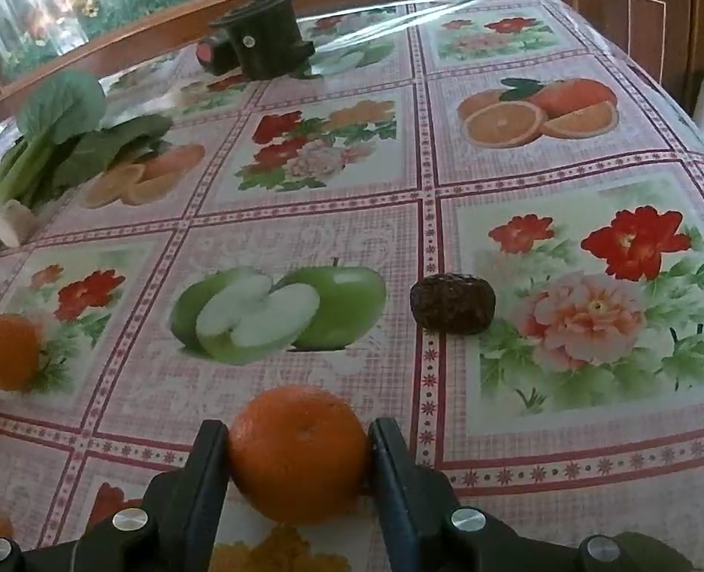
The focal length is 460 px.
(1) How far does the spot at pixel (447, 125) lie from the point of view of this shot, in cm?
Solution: 22.7 centimeters
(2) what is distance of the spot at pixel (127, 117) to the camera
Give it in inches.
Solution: 14.5 inches
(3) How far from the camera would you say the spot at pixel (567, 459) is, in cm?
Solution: 10.5 centimeters
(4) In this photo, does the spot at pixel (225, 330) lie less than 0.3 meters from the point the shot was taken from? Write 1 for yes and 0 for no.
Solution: 1
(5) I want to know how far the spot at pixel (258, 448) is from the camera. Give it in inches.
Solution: 4.0 inches
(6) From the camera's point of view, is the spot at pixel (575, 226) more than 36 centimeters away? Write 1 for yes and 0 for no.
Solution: 0
